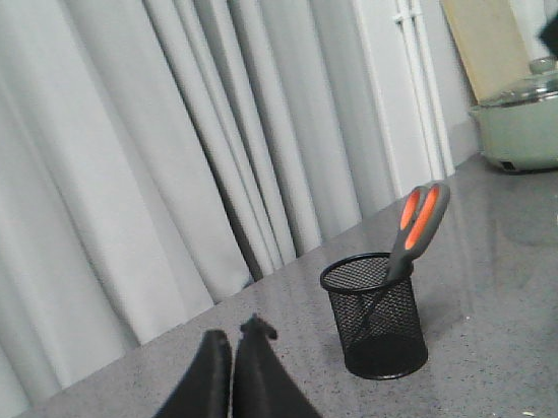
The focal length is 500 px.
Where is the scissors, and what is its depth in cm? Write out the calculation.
Location: (426, 205)
Opposite edges: (396, 279), (434, 183)
Size in the image = sqrt((434 - 396)^2 + (279 - 183)^2) = 103 px
Actual size: about 10.0 cm
Depth = focal length * actual size / size in the image = 500 * 10.0 / 103 = 48.5 cm
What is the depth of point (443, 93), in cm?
109.4
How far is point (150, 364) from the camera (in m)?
0.633
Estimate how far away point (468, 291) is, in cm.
59.6
